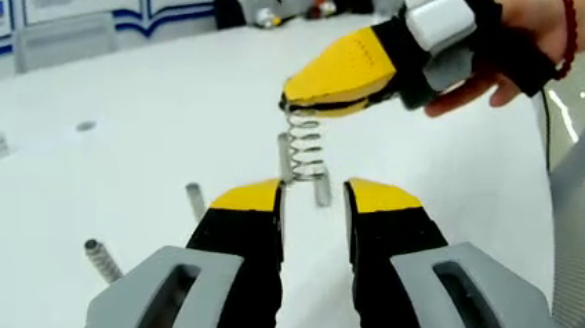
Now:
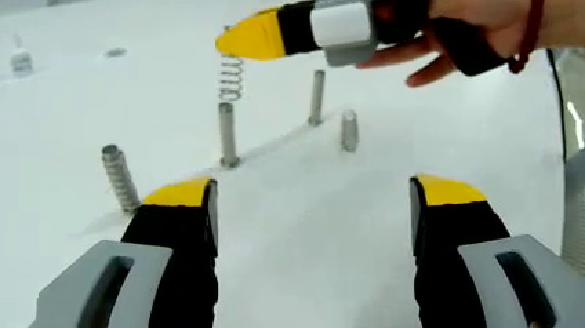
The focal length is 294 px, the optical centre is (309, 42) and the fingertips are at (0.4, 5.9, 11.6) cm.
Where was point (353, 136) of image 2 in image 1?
[326, 191]
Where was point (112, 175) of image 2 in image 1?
[98, 266]
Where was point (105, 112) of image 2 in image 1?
[82, 196]
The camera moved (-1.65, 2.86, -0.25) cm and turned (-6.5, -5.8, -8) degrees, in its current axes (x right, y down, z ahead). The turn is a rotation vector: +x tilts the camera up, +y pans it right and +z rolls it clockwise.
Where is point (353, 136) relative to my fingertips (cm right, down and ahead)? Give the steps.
Same point in image 1: (326, 191)
Lens distortion: too large to triangulate
Depth ~ 26.8 cm
Right of the camera ~ 4.2 cm
Down from the camera ~ 8.9 cm
From the fingertips = (right, down, depth) - fingertips = (4.2, 8.9, 26.8) - (0.4, 5.9, 11.6) = (3.8, 3.0, 15.2) cm
Between the fingers? no
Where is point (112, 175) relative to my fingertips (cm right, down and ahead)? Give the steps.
Same point in image 1: (98, 266)
Lens distortion: too large to triangulate
Depth ~ 13.8 cm
Right of the camera ~ -12.2 cm
Down from the camera ~ 8.2 cm
From the fingertips = (right, down, depth) - fingertips = (-12.2, 8.2, 13.8) - (0.4, 5.9, 11.6) = (-12.6, 2.3, 2.2) cm
Between the fingers? no
